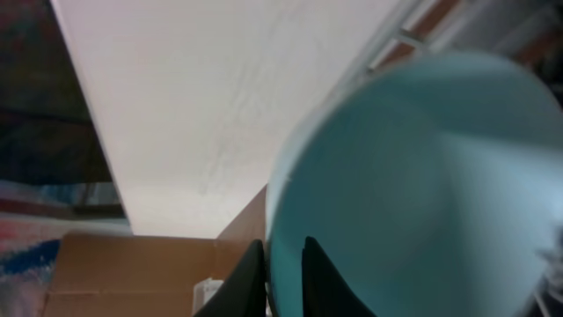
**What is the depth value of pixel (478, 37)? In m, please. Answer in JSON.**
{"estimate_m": 0.197}

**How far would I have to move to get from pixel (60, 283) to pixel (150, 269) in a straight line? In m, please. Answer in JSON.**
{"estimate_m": 0.313}

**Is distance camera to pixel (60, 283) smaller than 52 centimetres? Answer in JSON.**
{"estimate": false}

